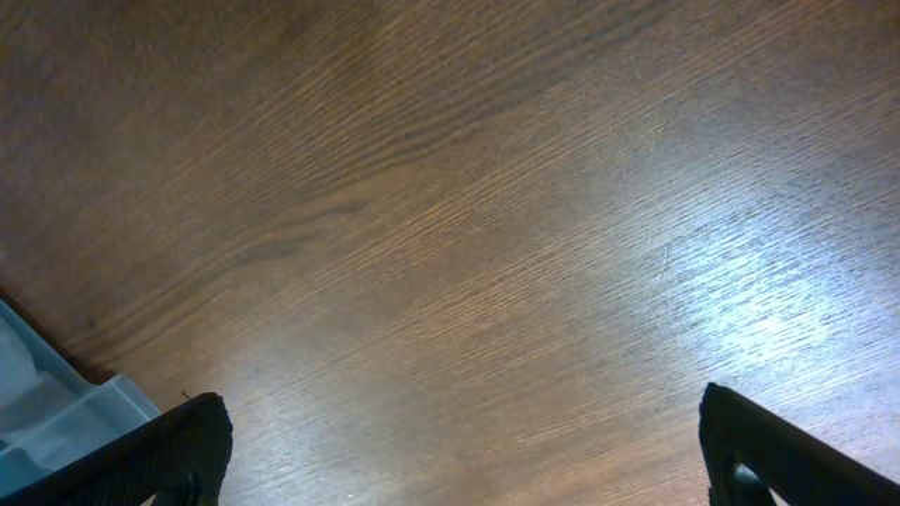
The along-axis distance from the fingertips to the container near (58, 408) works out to 0.149 m.
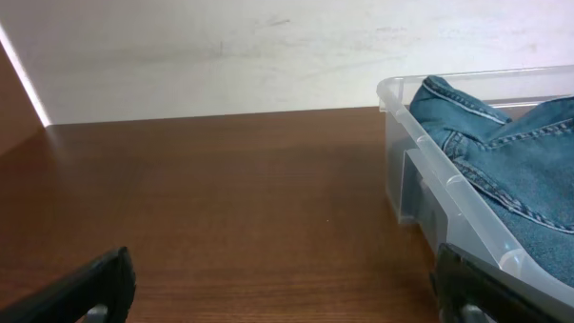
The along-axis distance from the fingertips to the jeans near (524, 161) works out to 0.161 m.
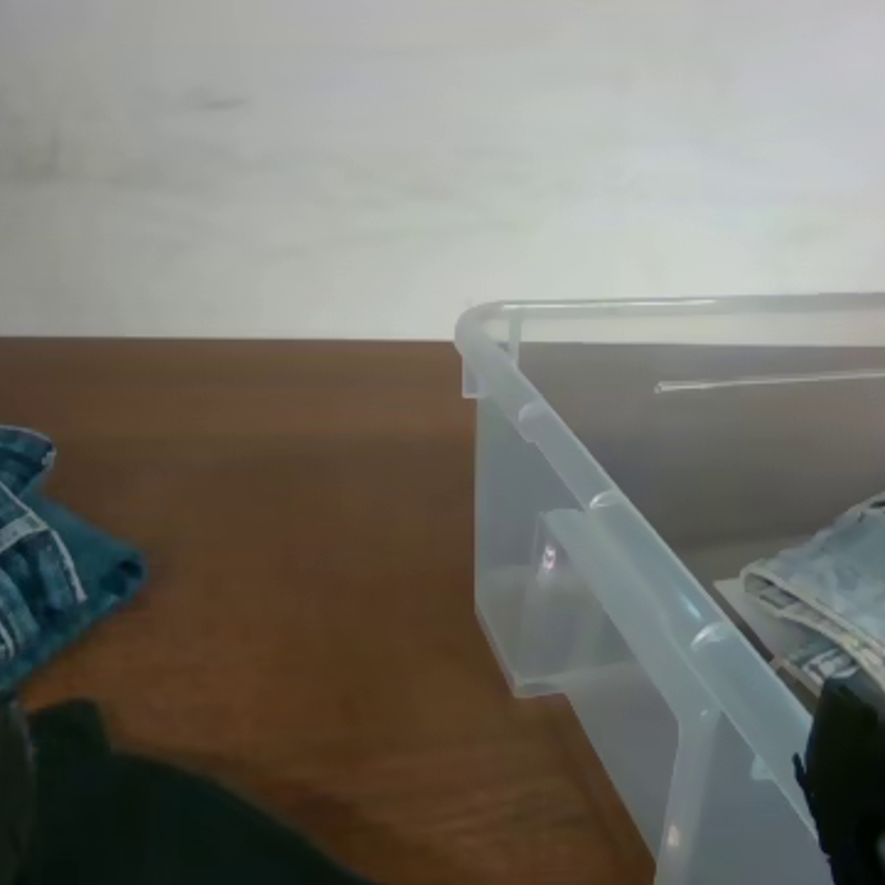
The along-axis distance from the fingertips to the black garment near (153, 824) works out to 0.105 m.
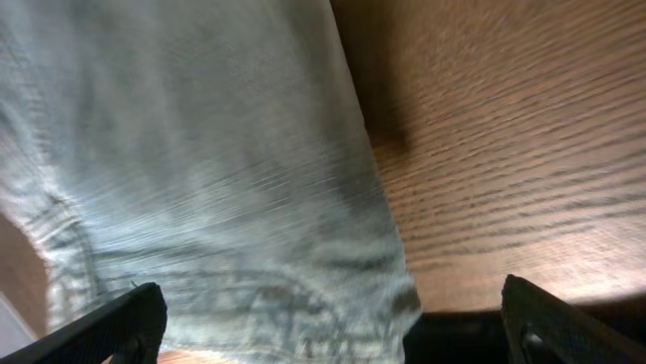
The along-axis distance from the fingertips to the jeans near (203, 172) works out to 0.089 m.
